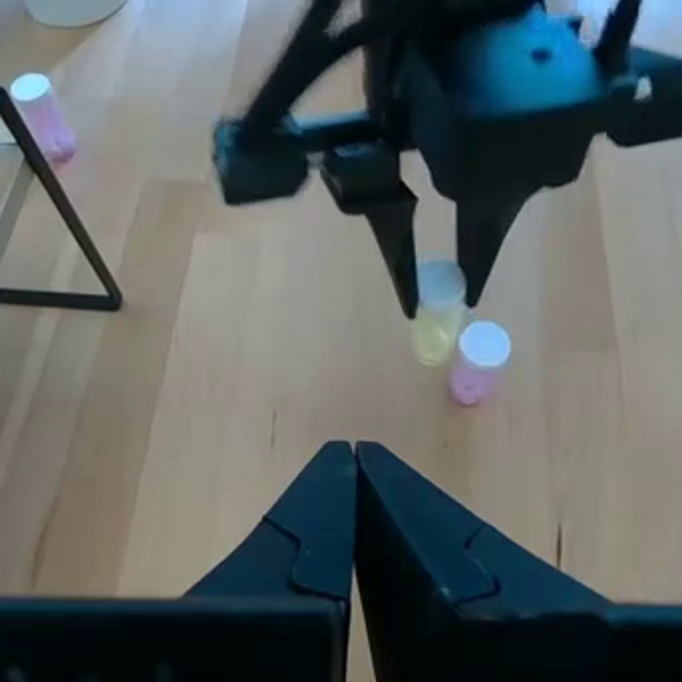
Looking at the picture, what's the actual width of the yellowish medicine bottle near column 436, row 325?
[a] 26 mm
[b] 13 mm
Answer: [a]
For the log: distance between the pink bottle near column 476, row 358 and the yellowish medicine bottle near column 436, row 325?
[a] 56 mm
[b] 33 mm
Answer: [b]
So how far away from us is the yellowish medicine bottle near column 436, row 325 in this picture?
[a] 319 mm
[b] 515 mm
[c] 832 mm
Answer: [a]
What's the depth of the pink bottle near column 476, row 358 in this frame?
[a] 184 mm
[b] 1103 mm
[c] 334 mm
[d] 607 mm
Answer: [c]
